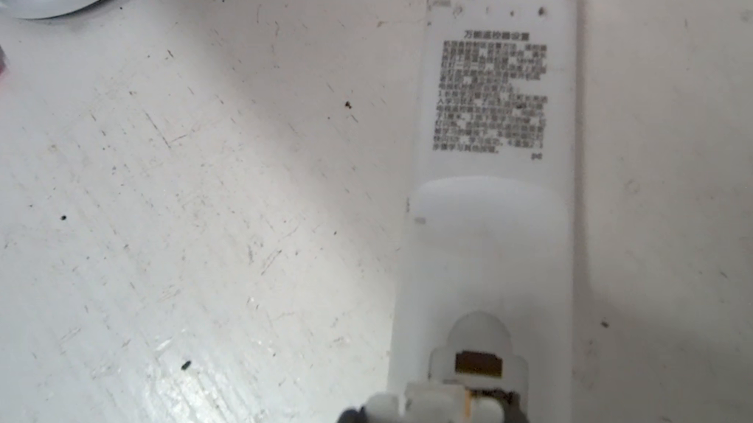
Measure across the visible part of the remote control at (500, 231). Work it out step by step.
Real size ≈ 5.0 cm
Edge pixels: (403, 230), (573, 233)
Apparent size = √((573 - 403)² + (233 - 230)²) = 170 px
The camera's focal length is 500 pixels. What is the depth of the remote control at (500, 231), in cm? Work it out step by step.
Depth = focal length · real size / apparent size = 500 · 5.0 / 170 = 14.7 cm
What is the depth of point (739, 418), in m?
0.14
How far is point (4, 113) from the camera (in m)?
0.18
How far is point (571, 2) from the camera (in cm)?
15.8
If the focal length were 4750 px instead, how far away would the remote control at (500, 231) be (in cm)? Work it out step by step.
Depth = focal length · real size / apparent size = 4750 · 5.0 / 170 = 139.7 cm
